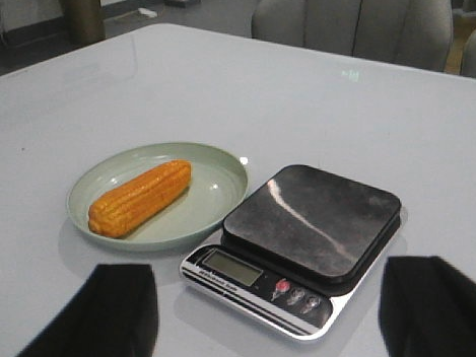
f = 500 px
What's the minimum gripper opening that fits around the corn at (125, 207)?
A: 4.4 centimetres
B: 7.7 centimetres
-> A: 4.4 centimetres
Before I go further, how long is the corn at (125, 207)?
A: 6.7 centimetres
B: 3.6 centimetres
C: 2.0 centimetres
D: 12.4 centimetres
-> D: 12.4 centimetres
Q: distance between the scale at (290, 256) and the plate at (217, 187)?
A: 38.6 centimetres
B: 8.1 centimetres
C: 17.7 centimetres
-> C: 17.7 centimetres
